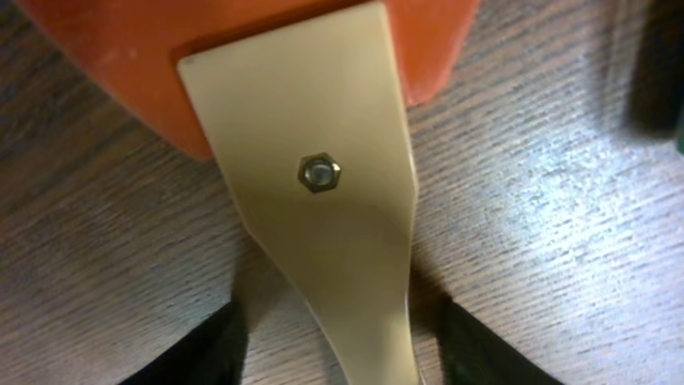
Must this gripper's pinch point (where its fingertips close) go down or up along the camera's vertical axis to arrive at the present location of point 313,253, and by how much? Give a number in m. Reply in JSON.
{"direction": "up", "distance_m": 0.022}

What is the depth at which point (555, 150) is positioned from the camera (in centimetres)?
7.6

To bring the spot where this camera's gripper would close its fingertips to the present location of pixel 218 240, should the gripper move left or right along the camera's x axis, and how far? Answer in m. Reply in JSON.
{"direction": "left", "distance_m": 0.030}

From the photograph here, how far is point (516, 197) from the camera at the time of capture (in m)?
0.081

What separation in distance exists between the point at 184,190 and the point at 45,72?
3.6 cm

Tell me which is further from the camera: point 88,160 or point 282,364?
point 282,364

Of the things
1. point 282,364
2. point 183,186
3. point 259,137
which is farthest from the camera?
point 282,364

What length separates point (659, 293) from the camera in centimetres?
9.2

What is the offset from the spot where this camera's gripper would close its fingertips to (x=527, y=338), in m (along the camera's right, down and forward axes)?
(0.054, 0.007, 0.004)

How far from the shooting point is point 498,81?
0.234 feet

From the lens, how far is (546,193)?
0.081 m

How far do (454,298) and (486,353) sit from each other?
0.028m

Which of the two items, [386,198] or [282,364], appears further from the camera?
[282,364]

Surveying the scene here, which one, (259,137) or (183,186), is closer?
(259,137)

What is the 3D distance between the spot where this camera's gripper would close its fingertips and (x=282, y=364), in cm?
2.5

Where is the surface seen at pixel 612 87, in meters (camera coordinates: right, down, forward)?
(0.057, -0.022, 0.071)

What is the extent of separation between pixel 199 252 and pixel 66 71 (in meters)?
0.049

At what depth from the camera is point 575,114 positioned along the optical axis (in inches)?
2.89

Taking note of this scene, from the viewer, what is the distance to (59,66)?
0.232ft

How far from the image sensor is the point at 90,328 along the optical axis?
0.325ft

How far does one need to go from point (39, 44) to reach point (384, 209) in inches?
3.01

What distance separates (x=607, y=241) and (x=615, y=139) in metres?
0.027

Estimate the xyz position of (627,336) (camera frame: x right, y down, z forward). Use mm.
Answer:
(82, 41, 98)

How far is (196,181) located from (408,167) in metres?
0.049

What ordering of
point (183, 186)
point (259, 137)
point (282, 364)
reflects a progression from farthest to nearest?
point (282, 364), point (183, 186), point (259, 137)

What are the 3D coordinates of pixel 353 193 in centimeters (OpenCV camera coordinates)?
(0.3, 0.0, 6.5)

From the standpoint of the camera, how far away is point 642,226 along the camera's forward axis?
0.275 ft
